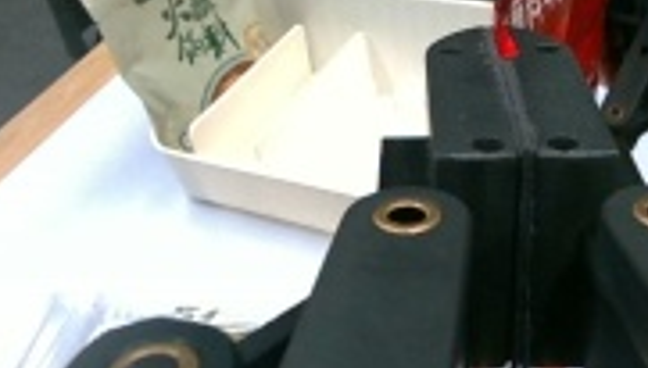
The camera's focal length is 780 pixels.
depth offset the point at (288, 44) relative to the point at (463, 244):
0.458 m
depth offset the point at (51, 187) relative to the point at (553, 248):
0.478 m
depth offset the point at (177, 119) relative to the point at (563, 94):
0.398 m
depth at the point at (642, 251):
0.070 m
Distance (the point at (51, 187), the point at (553, 248)):
0.521 m
line length the point at (642, 251) to the point at (463, 244):
0.017 m
